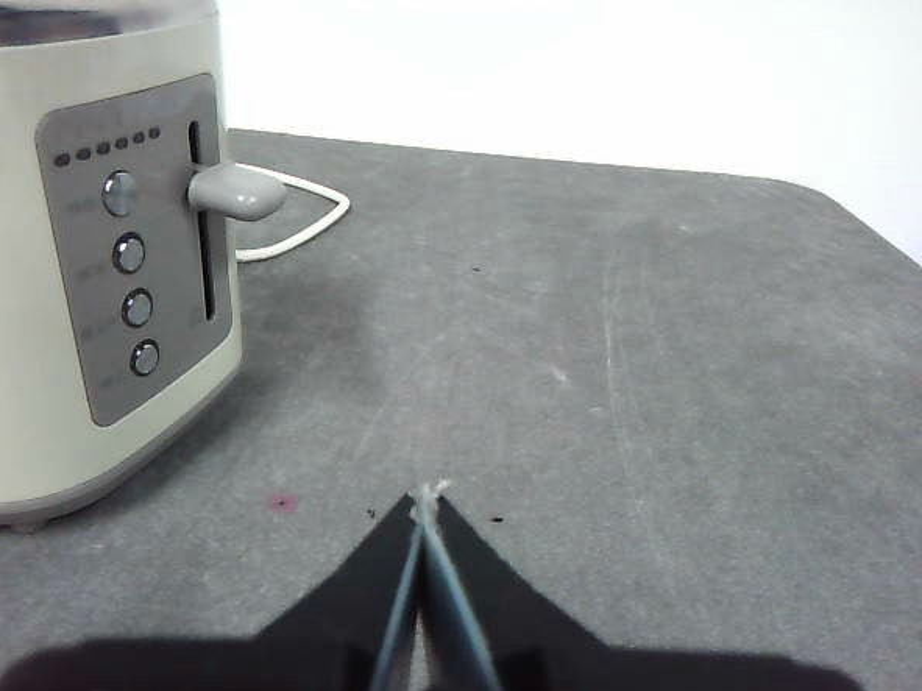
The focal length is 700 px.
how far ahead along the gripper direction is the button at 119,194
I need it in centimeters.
About 11.7 centimeters

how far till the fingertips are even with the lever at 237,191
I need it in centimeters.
About 14.1 centimeters

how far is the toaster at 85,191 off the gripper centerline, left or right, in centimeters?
10.6 centimeters to the left

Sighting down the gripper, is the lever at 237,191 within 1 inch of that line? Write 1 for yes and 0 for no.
0

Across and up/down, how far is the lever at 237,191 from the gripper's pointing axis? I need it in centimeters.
6.9 centimeters to the left, 4.2 centimeters up

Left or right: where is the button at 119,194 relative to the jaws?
Left

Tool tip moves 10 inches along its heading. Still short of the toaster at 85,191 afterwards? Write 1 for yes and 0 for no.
0

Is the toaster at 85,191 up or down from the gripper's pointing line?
Up

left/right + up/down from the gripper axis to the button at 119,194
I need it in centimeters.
10.1 centimeters to the left, 4.4 centimeters up

